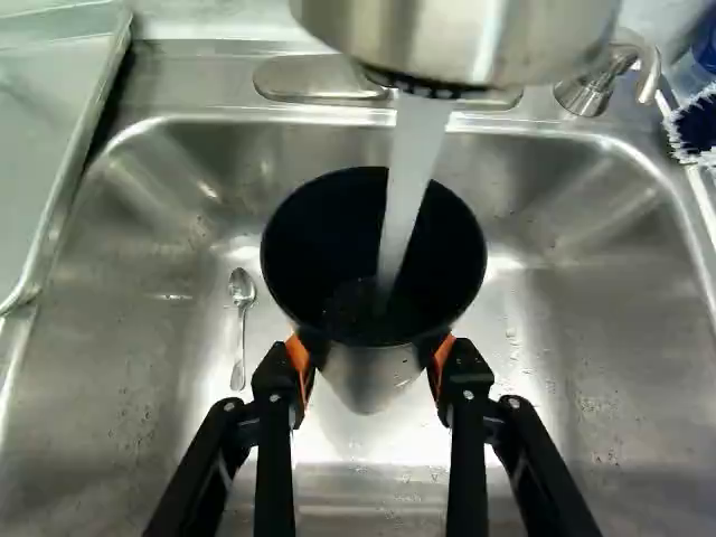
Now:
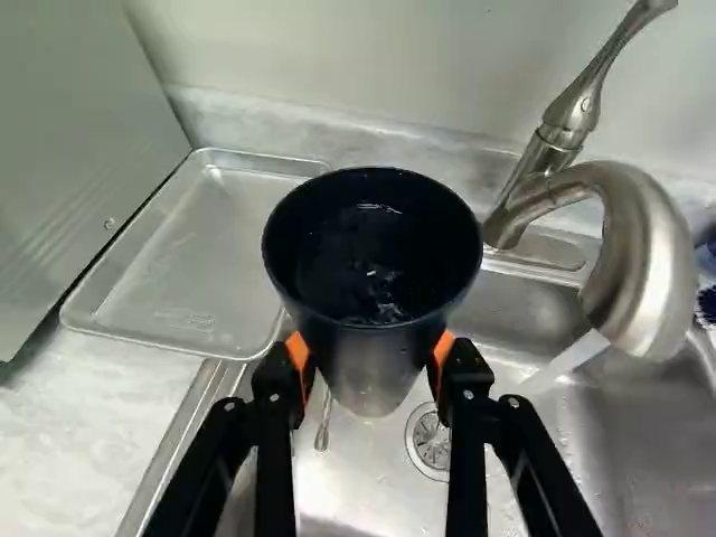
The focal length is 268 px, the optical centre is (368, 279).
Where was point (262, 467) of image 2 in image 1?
on the gripper
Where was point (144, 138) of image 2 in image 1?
out of view
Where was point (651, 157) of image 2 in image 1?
out of view
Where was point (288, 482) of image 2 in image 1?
on the gripper
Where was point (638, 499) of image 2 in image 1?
[587, 380]
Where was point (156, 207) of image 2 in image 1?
out of view
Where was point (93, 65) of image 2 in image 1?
out of view
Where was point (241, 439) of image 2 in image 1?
on the gripper
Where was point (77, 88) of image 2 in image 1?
out of view
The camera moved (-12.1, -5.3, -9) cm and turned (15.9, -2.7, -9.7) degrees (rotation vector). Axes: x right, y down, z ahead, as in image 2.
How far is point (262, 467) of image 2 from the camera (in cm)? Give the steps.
In image 1: it moves with the camera, so can't triangulate
Depth ~ 9.5 cm
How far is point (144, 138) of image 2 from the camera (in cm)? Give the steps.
In image 1: out of view, so can't triangulate
Depth ~ 33.6 cm
